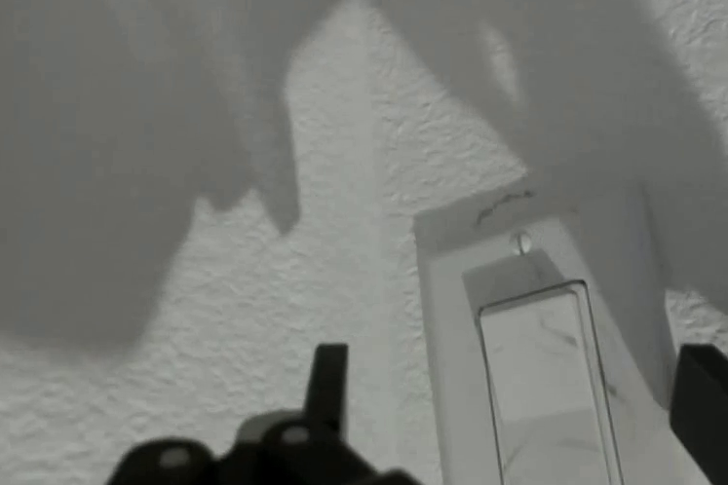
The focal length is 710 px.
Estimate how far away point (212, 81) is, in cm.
20.5
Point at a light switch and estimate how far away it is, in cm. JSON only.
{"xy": [553, 405], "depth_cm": 19.0}
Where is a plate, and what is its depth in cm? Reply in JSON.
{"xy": [650, 474], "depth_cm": 17.3}
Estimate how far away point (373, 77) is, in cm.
26.1
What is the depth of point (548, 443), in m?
0.189
